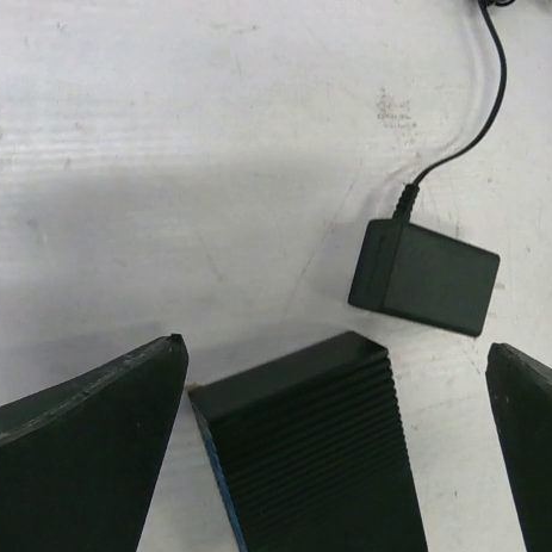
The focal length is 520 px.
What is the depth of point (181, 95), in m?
0.165
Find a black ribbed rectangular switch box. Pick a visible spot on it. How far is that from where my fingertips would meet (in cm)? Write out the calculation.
Where the fingertips would meet: at (333, 351), depth ≈ 14.9 cm
Black ribbed rectangular switch box: at (299, 422), depth ≈ 16.9 cm
Ahead = object depth - fingertip depth = 16.9 - 14.9 = 2.0 cm
Right of the fingertips ≈ -1.2 cm
Down from the fingertips ≈ 2.6 cm
Distance = √(ahead² + right² + down²) = √(2.0² + (-1.2)² + 2.6²) = 3.5 cm
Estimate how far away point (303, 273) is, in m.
0.192
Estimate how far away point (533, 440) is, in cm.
11.1
